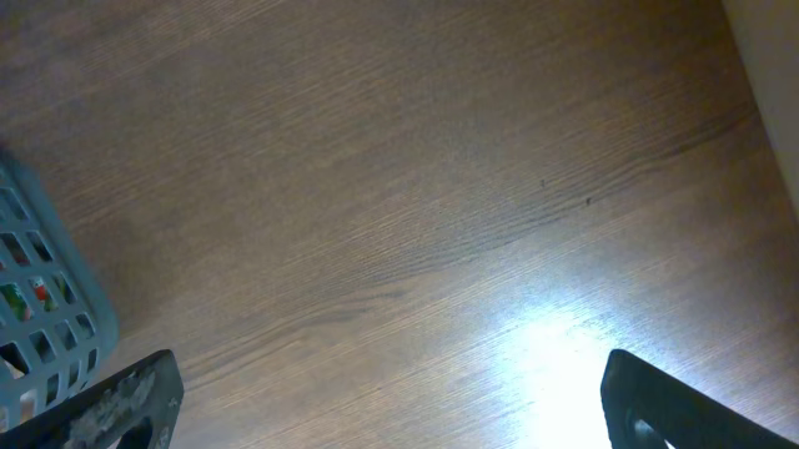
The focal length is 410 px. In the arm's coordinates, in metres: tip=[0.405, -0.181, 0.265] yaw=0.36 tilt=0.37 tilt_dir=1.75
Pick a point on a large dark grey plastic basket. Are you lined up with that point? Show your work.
Large dark grey plastic basket: pixel (79, 328)
Where the gripper would land: (376, 242)
Error right in the image ~ -0.227 m
Error up in the image ~ -0.060 m
Image right, in the arm's axes = (cos(yaw), sin(yaw)) = (cos(0.36), sin(0.36)) = (0.936, 0.352)
Image up, in the arm's axes = (-sin(yaw), cos(yaw)) = (-0.352, 0.936)
Move = error right * image right + error up * image up = -0.227 * (0.936, 0.352) + (-0.060) * (-0.352, 0.936) = (-0.191, -0.136) m
New position = tip + move = (0.405, -0.181) + (-0.191, -0.136) = (0.214, -0.317) m
Length of the move = sqrt((-0.191)**2 + (-0.136)**2) = 0.234 m
Lined up (within 0.02 m)? 0.234 >= 0.02, so no
